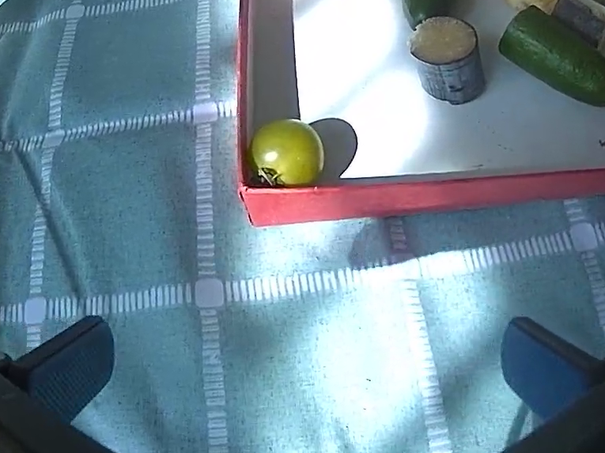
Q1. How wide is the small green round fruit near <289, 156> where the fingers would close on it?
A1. 3.3 centimeters

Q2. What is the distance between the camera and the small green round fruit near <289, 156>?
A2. 25.9 centimeters

